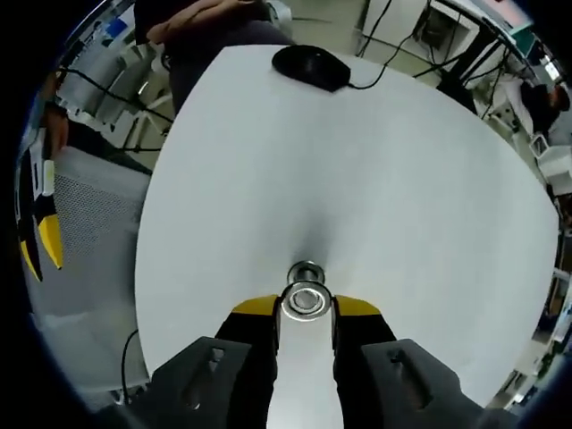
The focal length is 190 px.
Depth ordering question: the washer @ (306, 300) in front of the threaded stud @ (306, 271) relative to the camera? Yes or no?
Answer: yes
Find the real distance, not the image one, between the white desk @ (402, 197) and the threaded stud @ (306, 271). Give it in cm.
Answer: 13.8 cm
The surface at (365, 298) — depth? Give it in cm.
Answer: 18.9 cm
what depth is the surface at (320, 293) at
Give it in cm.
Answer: 12.5 cm
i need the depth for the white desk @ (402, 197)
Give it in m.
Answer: 0.196 m
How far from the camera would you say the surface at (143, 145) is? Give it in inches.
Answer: 44.2 in
